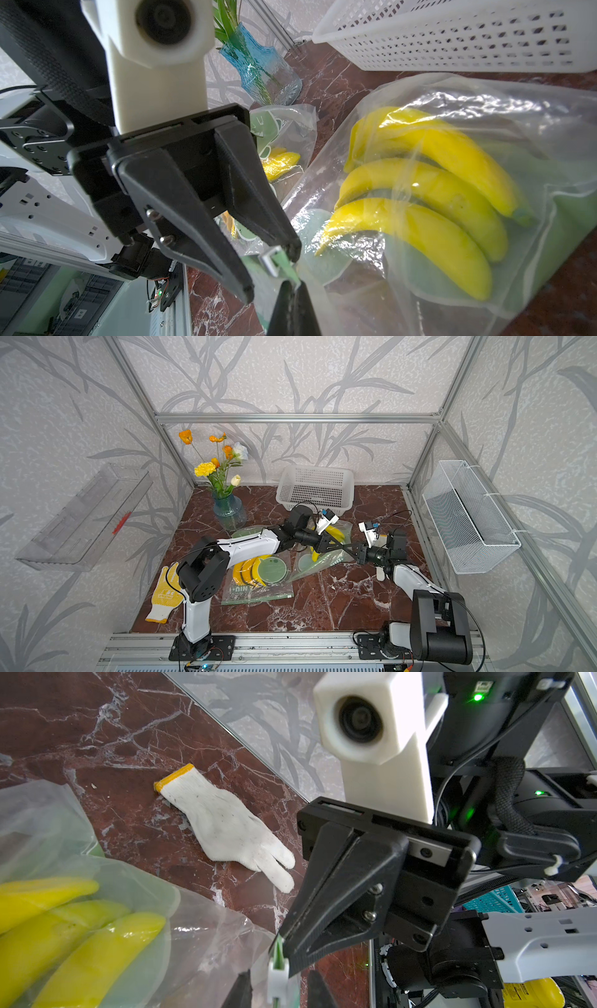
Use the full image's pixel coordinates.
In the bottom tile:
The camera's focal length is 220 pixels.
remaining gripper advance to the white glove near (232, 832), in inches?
8.3in.
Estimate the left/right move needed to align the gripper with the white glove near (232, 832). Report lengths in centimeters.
6.3cm left.
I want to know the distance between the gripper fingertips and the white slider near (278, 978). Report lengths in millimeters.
2mm.
